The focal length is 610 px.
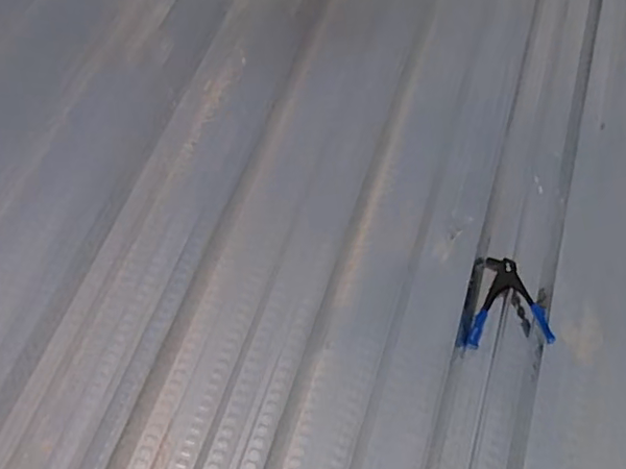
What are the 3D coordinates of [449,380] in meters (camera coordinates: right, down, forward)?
(0.318, 0.342, 1.413)

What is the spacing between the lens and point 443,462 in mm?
1344

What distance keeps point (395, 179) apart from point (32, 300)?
3.337 feet

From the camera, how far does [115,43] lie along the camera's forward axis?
6.937 ft

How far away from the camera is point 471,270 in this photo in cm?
152.8

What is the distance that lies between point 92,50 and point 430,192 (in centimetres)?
127.2

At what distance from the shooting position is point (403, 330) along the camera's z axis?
1477 mm

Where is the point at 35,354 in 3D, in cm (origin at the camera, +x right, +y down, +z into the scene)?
(-69.2, 30.2, 158.5)

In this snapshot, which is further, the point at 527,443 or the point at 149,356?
the point at 149,356

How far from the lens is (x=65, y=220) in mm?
1784

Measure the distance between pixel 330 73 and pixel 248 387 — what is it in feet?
3.329

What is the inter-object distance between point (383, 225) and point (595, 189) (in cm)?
57.5

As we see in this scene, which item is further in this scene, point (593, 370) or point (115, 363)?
point (115, 363)

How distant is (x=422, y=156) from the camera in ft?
5.604

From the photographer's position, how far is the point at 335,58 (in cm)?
197.0

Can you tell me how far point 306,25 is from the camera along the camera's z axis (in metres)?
2.051

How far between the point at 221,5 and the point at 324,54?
1.408 ft

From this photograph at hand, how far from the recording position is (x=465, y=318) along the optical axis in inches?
58.38

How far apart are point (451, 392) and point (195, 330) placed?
25.50 inches

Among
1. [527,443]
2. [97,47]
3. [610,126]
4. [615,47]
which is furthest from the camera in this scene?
[97,47]

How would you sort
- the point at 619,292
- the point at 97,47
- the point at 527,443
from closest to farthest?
the point at 527,443
the point at 619,292
the point at 97,47

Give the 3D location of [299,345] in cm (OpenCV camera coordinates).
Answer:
(-3.1, 27.0, 149.5)
